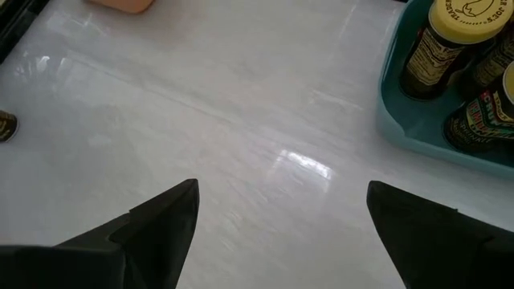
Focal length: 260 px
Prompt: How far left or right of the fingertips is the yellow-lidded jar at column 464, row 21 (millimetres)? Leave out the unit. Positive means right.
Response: 137

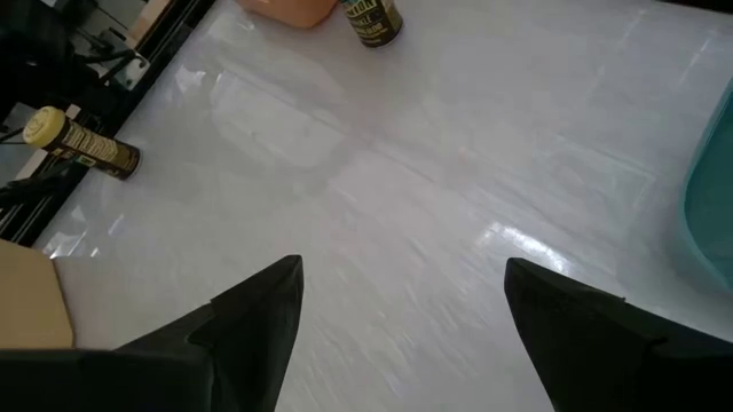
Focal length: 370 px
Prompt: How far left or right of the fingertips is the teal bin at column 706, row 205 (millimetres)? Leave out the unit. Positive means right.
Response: 199

